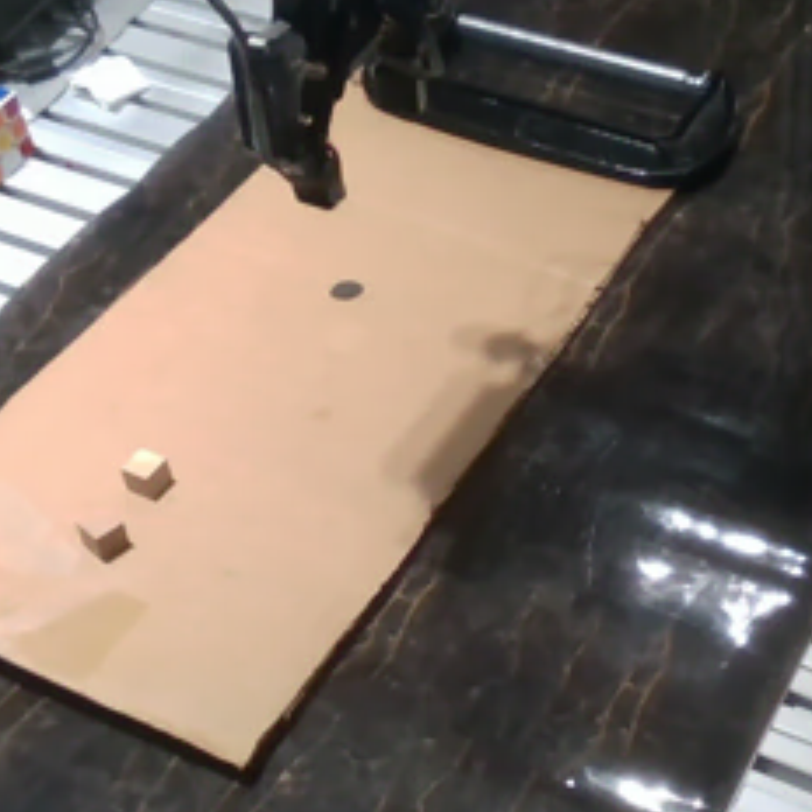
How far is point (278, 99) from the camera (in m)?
0.737
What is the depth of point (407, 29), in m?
0.810
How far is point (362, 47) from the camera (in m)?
0.789
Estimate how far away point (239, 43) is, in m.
0.730
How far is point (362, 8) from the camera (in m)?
0.777
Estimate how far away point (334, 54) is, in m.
0.761
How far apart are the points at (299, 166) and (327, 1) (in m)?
0.080
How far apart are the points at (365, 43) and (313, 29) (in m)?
0.048
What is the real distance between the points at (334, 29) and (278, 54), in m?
0.044
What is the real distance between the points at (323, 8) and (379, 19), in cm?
5.1
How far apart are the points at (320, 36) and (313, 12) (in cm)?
1.4
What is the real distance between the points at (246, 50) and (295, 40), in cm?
2.7
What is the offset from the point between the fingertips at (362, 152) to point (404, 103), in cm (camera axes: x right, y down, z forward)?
2.0, -3.1, 2.3
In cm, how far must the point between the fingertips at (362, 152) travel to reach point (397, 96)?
4.4
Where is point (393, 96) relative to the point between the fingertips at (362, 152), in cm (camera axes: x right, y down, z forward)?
1.4, -3.5, 2.3
